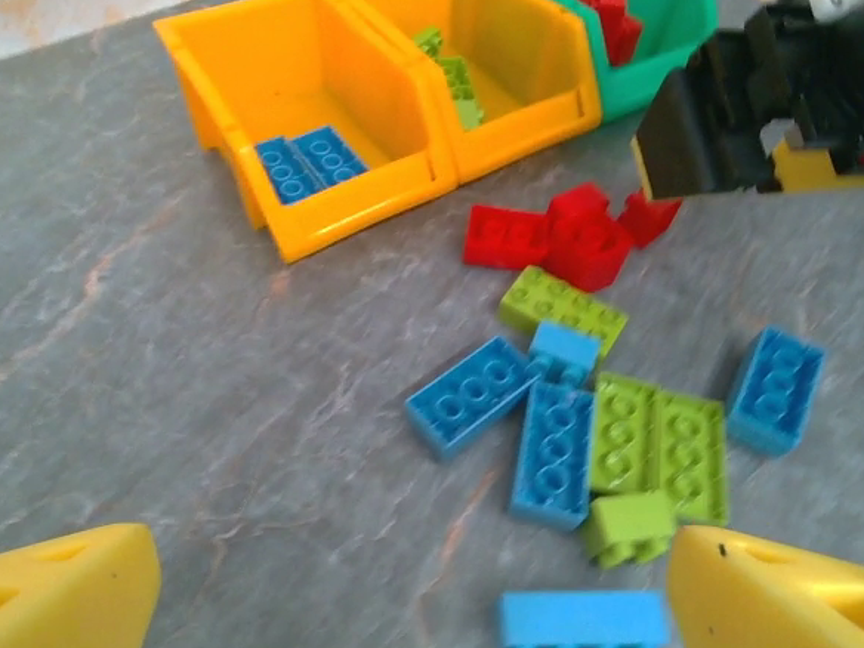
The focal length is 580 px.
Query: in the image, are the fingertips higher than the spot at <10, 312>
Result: no
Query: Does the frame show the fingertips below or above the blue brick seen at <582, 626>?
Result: above
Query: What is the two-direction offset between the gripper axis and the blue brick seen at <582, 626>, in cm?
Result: right 6.6 cm and down 12.6 cm
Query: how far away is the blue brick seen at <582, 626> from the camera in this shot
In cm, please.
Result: 22.3 cm
